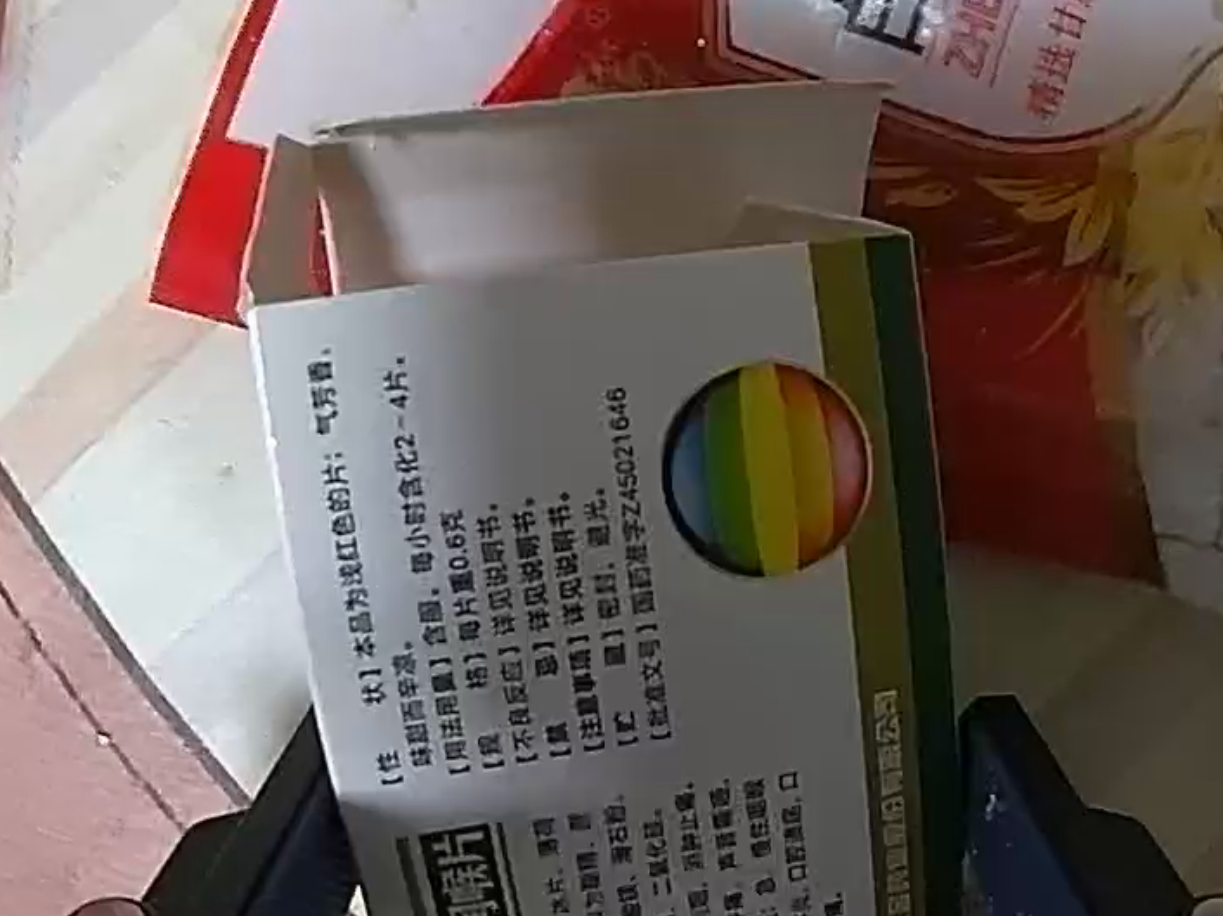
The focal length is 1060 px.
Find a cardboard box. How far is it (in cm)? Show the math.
Location: (610, 503)
Opposite edges: (306, 633), (941, 557)
Span in pixels = sqrt((941 - 306)^2 + (633 - 557)^2) = 640 px
Actual span ≈ 5.9 cm
Distance = focal length * actual span / span in pixels = 1060 * 5.9 / 640 = 9.8 cm
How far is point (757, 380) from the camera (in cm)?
9.4
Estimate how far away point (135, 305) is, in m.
0.138
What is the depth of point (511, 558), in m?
0.091
